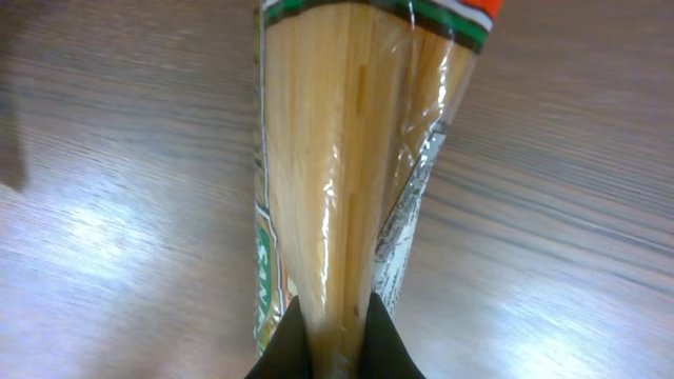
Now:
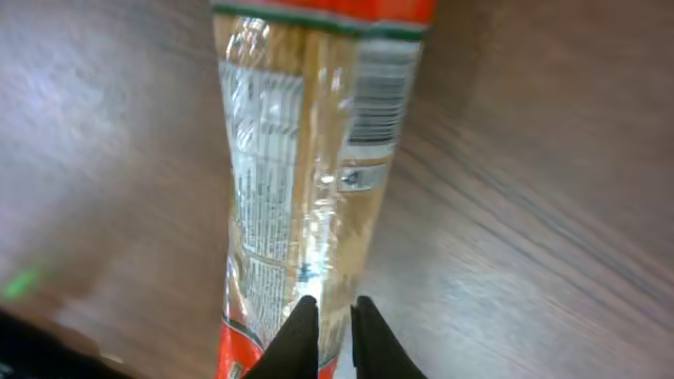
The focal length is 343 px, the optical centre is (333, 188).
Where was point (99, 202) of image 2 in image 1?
[142, 312]
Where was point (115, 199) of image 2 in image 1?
[156, 305]
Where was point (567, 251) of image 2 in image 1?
[605, 246]
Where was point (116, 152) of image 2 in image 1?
[150, 259]
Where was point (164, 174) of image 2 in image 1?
[196, 269]
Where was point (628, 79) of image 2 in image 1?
[589, 69]
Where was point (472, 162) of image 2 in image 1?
[474, 183]
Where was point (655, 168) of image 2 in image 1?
[657, 141]
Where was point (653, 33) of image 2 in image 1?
[592, 26]
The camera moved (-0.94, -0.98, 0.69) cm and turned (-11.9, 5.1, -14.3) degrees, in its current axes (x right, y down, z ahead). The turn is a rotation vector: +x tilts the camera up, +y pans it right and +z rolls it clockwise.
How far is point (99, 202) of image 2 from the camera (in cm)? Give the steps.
Match in image 1: (142, 312)
Lens distortion: small
Without the rotation = (142, 312) rotated by (11.9, -5.1, 14.3) degrees = (92, 187)
Shift in y = 187 - 202 = -15 px
Pixels from centre = 187 - 188 = -1 px
Depth = (focal length × move down - pixels from centre × move ahead) / shift = (343 × (-0.98) - (-1) × 0.69) / (-15) = (-336.14 - (-0.69)) / (-15) = -335.45 / (-15) = 22.4 cm
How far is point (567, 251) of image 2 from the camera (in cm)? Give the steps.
Match in image 1: (605, 246)
Lens distortion: small
Without the rotation = (605, 246) rotated by (11.9, -5.1, 14.3) degrees = (540, 229)
Shift in x = 540 - 567 = -27 px
Pixels from centre = 540 - 333 = 207 px
Depth = (focal length × move right - pixels from centre × move ahead) / shift = (343 × (-0.94) - 207 × 0.69) / (-27) = (-322.42 - 142.83) / (-27) = -465.25 / (-27) = 17.2 cm
